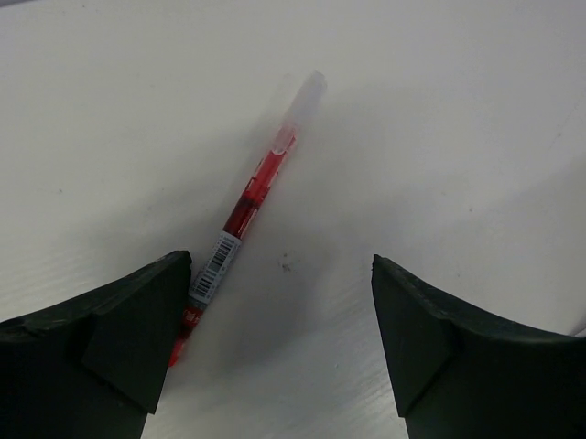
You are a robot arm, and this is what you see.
is pixel (410,93) behind pixel (37,275) depth-wise
a) No
b) Yes
b
What's the camera's distance to pixel (355,369)?
a) 8.7 cm
b) 16.4 cm
b
Which is at less depth: pixel (444,261) or pixel (135,273)?
a) pixel (444,261)
b) pixel (135,273)
b
